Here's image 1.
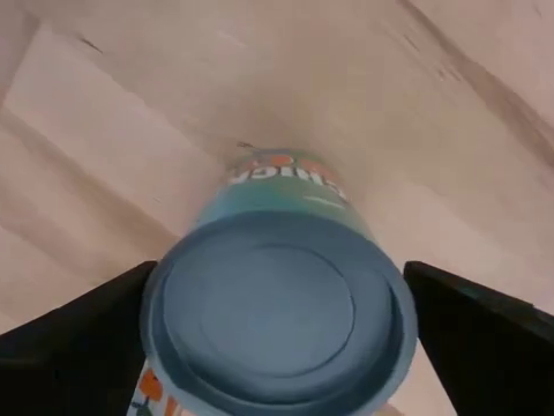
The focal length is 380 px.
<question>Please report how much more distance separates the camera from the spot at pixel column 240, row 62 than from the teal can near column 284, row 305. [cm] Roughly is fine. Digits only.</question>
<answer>6</answer>
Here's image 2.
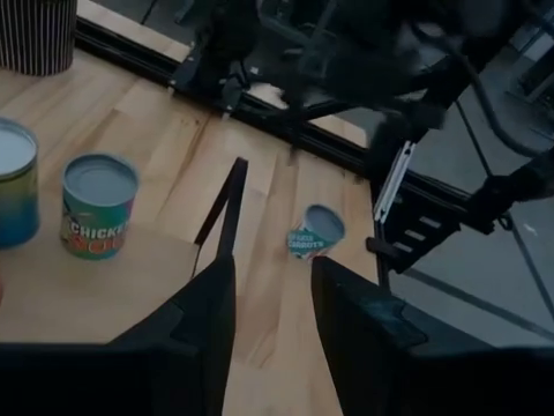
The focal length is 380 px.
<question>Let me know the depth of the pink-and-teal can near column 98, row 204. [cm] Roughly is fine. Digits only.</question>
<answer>29</answer>
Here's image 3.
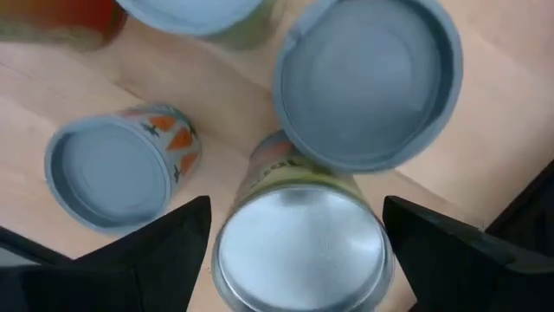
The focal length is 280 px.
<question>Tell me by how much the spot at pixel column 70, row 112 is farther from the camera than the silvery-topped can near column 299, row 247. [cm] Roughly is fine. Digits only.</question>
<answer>9</answer>
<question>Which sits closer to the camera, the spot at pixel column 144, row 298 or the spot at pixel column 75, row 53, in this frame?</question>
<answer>spot at pixel column 144, row 298</answer>
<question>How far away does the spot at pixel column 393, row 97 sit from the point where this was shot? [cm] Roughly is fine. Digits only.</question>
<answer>9</answer>
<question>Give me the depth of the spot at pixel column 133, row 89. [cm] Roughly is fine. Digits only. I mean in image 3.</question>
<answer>18</answer>
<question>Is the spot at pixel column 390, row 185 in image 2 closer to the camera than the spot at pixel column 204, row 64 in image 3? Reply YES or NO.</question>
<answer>NO</answer>
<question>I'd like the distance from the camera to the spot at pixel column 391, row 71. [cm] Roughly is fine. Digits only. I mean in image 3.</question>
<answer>9</answer>
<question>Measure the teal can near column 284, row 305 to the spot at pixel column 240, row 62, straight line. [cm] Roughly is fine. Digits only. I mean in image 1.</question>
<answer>10</answer>
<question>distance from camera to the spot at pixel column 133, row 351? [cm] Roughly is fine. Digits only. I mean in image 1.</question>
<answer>8</answer>
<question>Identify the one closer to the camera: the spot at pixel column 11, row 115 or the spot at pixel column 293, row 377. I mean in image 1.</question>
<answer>spot at pixel column 293, row 377</answer>
